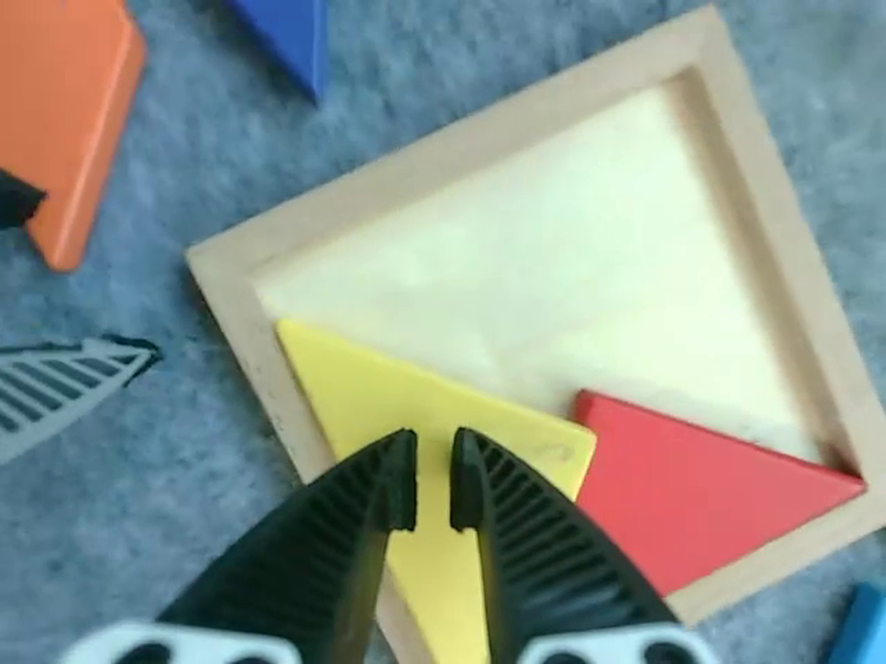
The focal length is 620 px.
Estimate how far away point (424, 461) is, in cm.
12.7
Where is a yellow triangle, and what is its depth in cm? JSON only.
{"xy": [403, 401], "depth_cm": 12.5}
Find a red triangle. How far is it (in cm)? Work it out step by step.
Pixel: (692, 484)
Endpoints: (673, 593), (723, 434)
Size in the image = √((723 − 673)² + (593 − 434)²) = 167 px
Real size ≈ 3.6 cm
Distance from the camera = focal length × real size ÷ size in the image = 620 × 3.6 ÷ 167 = 13.4 cm
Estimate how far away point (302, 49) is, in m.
0.118
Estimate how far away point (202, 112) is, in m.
0.126
